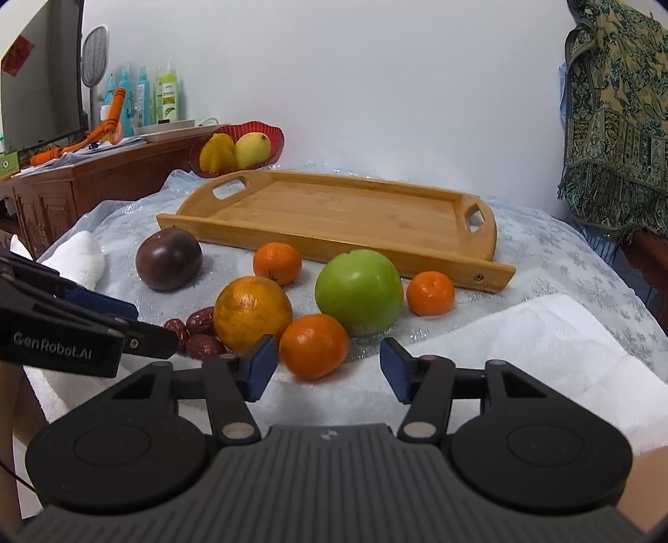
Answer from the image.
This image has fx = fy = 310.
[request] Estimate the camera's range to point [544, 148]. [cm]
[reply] Estimated at 61.6cm.
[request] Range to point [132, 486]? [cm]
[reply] Depth: 3.4cm.
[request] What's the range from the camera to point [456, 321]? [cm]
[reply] The camera is 21.8cm from point [456, 321].
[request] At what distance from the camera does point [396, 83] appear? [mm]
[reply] I'd estimate 670mm.
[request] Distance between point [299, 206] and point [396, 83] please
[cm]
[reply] Somewhere around 50.4cm.
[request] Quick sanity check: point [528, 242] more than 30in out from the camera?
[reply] no
